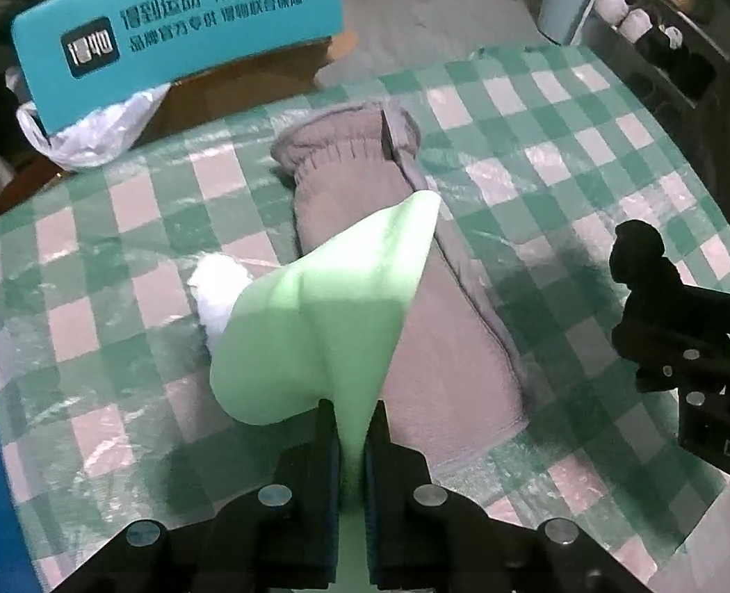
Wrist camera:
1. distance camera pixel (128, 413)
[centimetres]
19.9 centimetres
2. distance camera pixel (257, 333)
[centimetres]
14.1 centimetres
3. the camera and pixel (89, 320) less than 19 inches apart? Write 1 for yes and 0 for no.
1
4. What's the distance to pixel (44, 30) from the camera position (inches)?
9.8 inches
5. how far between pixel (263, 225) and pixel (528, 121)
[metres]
0.231 metres
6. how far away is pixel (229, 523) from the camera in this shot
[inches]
2.7 inches
